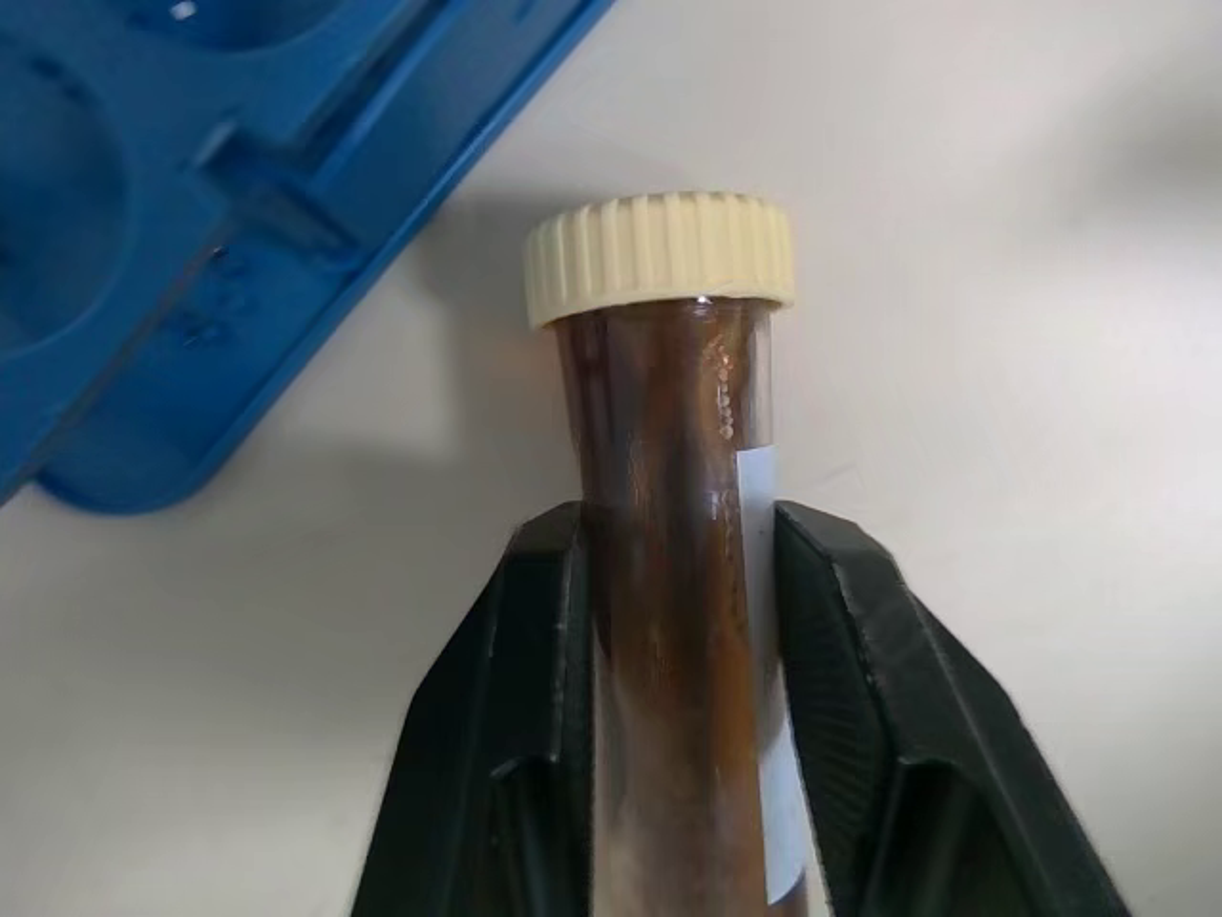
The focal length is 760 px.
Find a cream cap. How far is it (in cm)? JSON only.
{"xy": [659, 258], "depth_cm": 8.0}
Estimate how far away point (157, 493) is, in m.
0.109
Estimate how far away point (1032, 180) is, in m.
0.110
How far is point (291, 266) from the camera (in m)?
0.100
